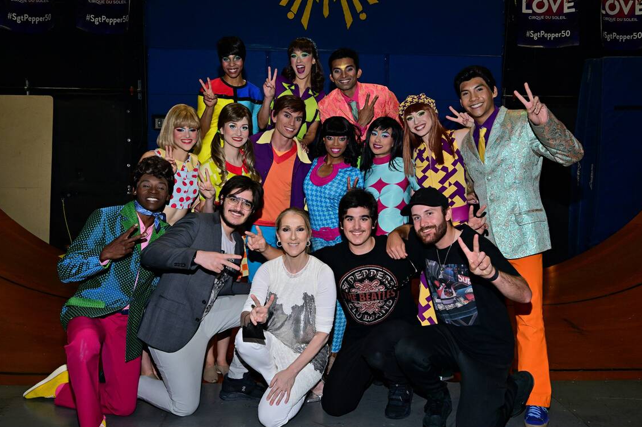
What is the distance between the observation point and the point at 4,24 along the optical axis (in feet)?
22.3

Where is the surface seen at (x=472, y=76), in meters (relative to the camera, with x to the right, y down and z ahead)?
(0.79, -0.72, 3.19)

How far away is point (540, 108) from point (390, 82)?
14.1ft

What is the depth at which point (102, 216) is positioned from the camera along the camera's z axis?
302 centimetres

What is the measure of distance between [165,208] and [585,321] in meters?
3.09

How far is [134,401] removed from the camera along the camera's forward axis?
3.07 metres

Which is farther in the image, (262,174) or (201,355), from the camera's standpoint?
(262,174)

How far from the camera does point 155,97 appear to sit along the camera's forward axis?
690 cm

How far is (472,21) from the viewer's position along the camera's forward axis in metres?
7.11

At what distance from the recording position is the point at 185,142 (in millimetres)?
3878

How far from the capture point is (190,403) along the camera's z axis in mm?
3052

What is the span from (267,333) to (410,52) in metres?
4.88

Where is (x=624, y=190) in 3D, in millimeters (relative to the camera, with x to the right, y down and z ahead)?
(3302, -250, 6614)

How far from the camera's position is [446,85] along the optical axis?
23.2 ft

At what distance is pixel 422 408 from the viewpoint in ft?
10.4

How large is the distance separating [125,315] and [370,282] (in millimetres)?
1264

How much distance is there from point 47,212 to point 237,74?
3875mm

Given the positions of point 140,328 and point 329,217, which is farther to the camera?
point 329,217

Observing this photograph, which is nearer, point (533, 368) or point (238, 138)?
point (533, 368)

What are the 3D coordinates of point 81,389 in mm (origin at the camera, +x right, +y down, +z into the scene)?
(-1062, 783, 2718)

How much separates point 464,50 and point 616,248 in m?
2.81
